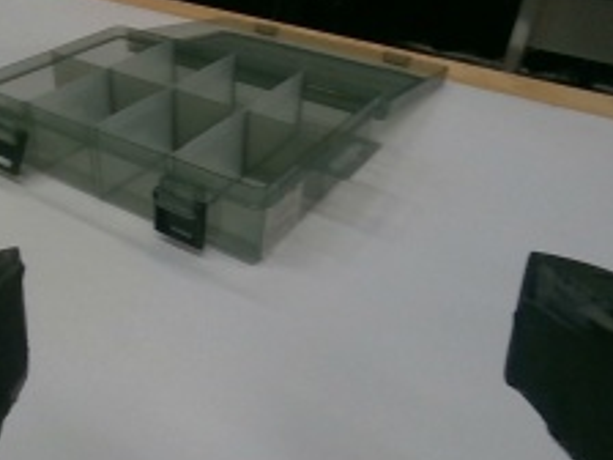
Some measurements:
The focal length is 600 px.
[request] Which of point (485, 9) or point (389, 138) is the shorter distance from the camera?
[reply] point (389, 138)
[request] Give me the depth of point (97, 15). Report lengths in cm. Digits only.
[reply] 53.6
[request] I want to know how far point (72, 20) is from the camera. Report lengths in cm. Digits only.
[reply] 52.3
